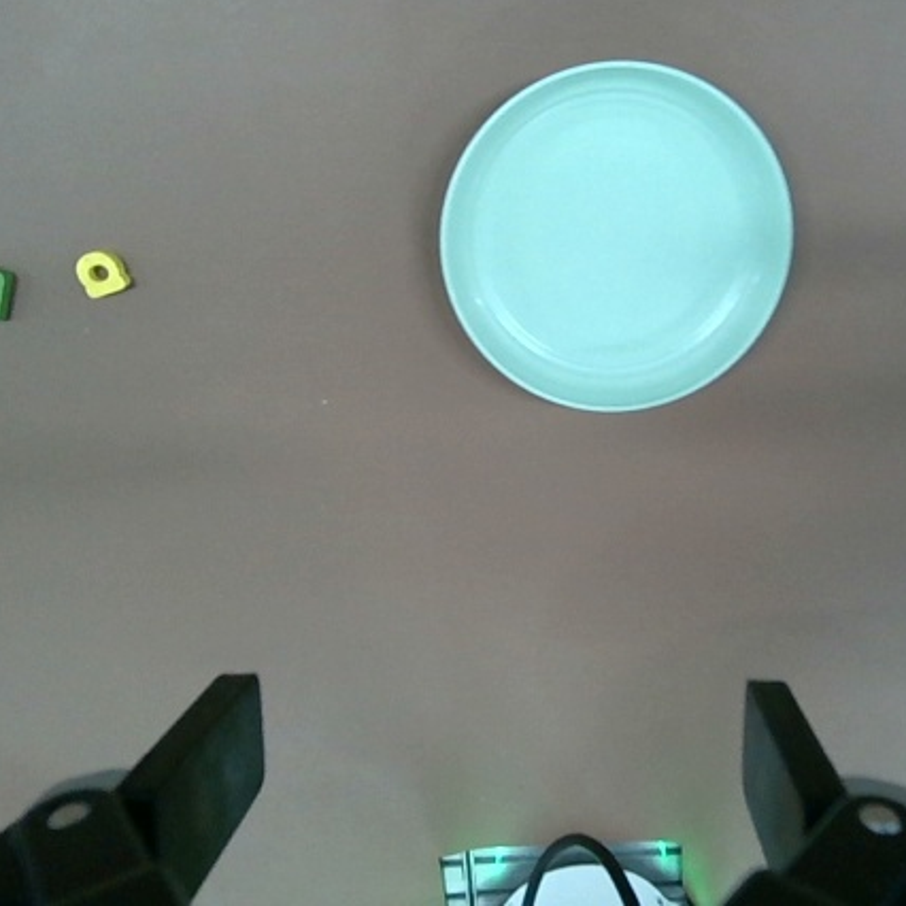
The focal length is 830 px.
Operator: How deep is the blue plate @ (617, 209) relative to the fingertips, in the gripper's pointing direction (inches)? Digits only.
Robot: 13.0
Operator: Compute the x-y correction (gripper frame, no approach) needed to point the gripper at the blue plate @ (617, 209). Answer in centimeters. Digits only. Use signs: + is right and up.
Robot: [+4.5, +13.2]
